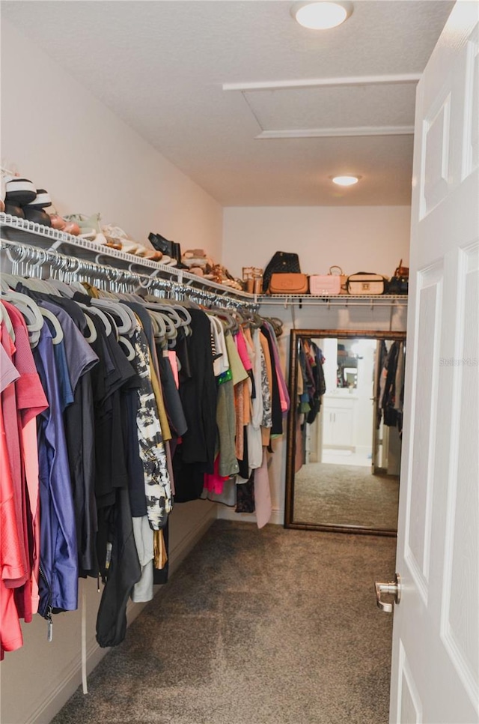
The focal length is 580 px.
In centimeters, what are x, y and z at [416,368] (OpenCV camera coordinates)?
(36, 1, 117)

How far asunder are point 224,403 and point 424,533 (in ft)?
5.45

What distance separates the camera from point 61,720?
7.27 ft

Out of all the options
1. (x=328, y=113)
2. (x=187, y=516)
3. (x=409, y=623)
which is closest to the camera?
(x=409, y=623)

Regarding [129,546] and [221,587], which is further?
[221,587]

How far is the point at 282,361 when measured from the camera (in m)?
4.63

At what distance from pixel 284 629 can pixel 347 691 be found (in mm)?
550

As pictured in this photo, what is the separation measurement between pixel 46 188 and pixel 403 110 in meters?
1.60

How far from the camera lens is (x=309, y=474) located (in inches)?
177

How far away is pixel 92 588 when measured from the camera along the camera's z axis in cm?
252

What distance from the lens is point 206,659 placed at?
265cm

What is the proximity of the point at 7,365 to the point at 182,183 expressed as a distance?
2702 mm

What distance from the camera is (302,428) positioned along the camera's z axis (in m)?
4.51

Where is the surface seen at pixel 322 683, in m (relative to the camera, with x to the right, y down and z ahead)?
(0.36, 1.38, 2.49)

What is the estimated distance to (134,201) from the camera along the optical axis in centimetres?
296

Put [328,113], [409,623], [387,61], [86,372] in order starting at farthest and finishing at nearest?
[328,113] > [387,61] > [86,372] > [409,623]

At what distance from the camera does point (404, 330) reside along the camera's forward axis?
14.5 ft

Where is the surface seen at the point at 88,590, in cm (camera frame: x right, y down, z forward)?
(-65, 99, 250)

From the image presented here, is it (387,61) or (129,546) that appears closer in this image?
(129,546)

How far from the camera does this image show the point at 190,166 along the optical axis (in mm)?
3527

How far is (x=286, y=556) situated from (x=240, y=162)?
256cm

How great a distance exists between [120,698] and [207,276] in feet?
6.86
